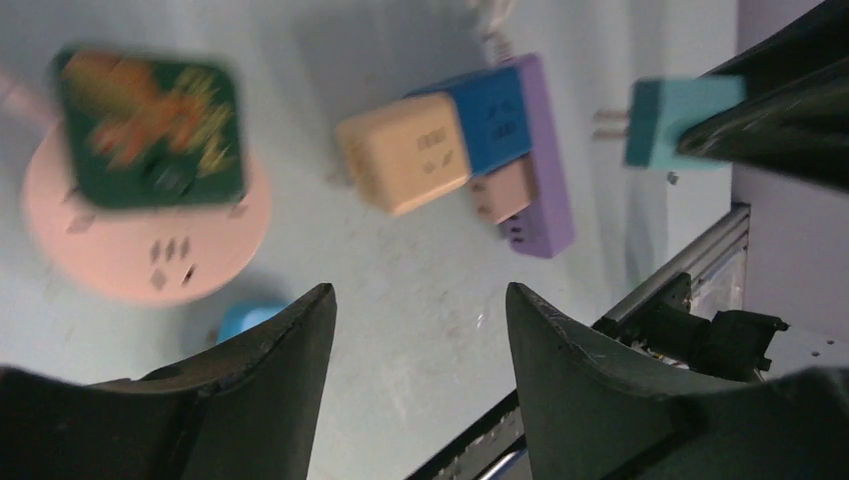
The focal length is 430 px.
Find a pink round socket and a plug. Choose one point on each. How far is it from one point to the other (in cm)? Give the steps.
Pink round socket: at (157, 257), depth ≈ 20.9 cm
Plug: at (401, 144), depth ≈ 23.7 cm
Gap across the image ≈ 13.3 cm
Depth gap = 23.7 - 20.9 = 2.8 cm
Distance = sqrt(gap across the image^2 + depth gap^2) = sqrt(13.3^2 + 2.8^2) = 13.6 cm
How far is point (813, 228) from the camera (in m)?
0.642
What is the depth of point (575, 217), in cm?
44.4
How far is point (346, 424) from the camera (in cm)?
32.9
